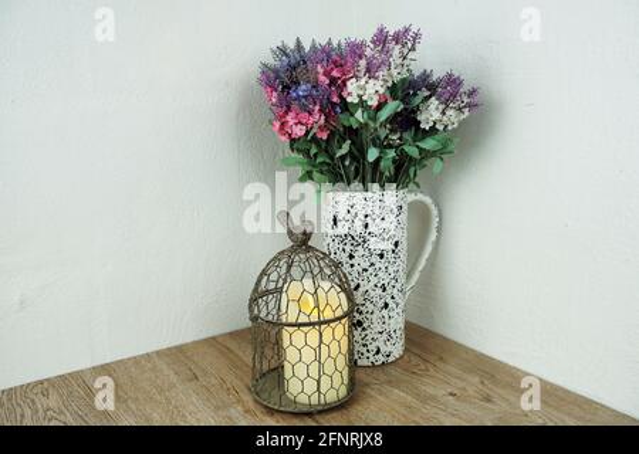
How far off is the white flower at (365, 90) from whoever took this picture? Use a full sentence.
The white flower at (365, 90) lies at roughly 40 inches from the camera.
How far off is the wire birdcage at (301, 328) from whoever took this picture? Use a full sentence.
The wire birdcage at (301, 328) lies at roughly 40 inches from the camera.
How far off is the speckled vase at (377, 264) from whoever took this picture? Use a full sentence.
The speckled vase at (377, 264) lies at roughly 44 inches from the camera.
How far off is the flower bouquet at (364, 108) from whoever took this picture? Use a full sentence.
The flower bouquet at (364, 108) lies at roughly 41 inches from the camera.
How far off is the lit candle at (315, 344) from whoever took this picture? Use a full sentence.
The lit candle at (315, 344) lies at roughly 40 inches from the camera.
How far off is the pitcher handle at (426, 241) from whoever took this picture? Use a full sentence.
The pitcher handle at (426, 241) lies at roughly 47 inches from the camera.
